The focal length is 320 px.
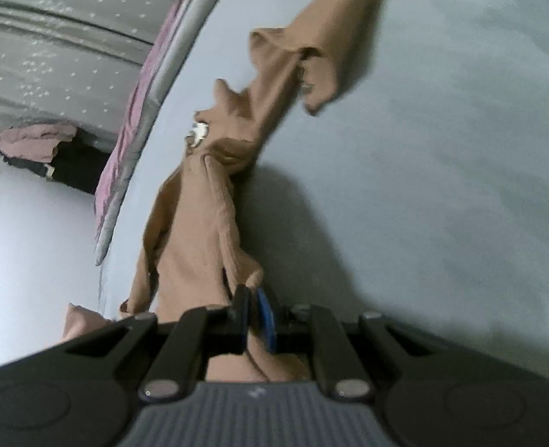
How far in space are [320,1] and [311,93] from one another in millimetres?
98

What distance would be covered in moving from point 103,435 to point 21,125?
3.194m

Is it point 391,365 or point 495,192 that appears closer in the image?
point 391,365

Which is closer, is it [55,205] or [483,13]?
[483,13]

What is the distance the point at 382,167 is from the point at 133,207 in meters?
1.001

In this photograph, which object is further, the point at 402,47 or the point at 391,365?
the point at 402,47

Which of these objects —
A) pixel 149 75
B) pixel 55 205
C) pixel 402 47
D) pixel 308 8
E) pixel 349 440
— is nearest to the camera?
pixel 349 440

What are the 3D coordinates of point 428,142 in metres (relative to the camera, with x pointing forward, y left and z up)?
(0.178, -0.095, 0.049)

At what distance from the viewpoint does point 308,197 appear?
26.9 centimetres

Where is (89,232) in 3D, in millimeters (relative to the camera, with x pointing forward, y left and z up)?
(2344, 1523, -82)

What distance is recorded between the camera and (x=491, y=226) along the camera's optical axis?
135 millimetres

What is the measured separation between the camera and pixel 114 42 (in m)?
1.955

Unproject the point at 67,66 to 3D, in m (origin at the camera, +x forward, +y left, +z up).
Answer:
(1.943, 1.626, 1.242)

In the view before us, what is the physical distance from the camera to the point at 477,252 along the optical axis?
140mm

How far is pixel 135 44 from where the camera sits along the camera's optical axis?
6.648 feet

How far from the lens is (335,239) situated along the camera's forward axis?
0.231m

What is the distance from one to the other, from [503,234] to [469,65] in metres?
0.105

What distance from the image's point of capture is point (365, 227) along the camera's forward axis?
0.689 ft

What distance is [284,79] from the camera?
1.063ft

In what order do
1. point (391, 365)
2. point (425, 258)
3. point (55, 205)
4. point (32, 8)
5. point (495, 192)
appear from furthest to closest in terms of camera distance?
point (55, 205) → point (32, 8) → point (425, 258) → point (495, 192) → point (391, 365)

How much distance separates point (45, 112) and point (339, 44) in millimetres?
2892

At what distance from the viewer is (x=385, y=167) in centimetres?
20.5

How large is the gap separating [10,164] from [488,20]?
10.494 ft
